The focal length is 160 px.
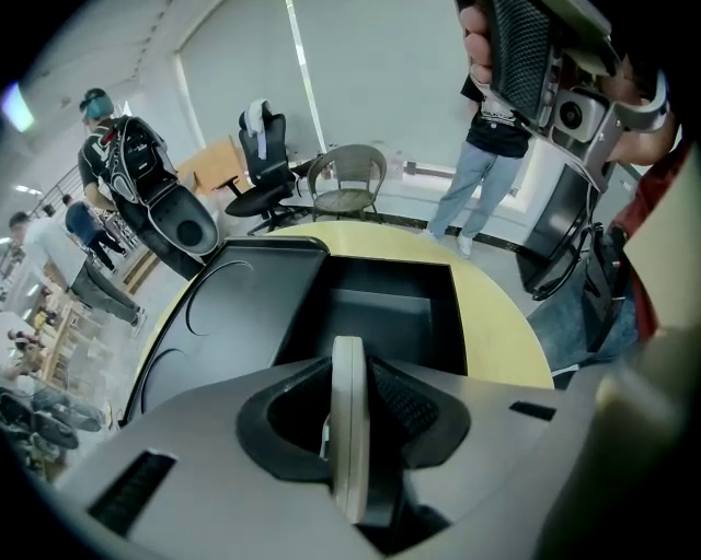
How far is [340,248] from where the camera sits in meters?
0.259

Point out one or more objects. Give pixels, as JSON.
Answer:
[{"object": "flat lid", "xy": [236, 317]}, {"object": "thin off-white remote control", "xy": [347, 421]}]

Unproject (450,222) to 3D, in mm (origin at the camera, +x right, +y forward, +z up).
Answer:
(728, 1046, 400)

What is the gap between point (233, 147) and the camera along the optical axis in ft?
4.839

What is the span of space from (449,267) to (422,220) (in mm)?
1347

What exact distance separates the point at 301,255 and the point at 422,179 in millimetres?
1416

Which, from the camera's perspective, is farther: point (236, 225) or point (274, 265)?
point (236, 225)

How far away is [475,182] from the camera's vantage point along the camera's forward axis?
2.517 ft

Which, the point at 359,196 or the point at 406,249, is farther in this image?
the point at 359,196

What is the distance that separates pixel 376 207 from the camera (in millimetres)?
1394

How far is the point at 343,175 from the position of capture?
3.980 feet

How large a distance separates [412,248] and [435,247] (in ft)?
0.115

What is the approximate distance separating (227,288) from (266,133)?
1838 mm

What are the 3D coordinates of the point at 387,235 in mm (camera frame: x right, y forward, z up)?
(62, 261, 69)

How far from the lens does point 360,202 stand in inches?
41.83

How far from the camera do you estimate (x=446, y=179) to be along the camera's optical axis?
111.8 centimetres

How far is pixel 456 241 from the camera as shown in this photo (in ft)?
3.775

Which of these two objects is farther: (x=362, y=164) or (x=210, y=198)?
(x=210, y=198)
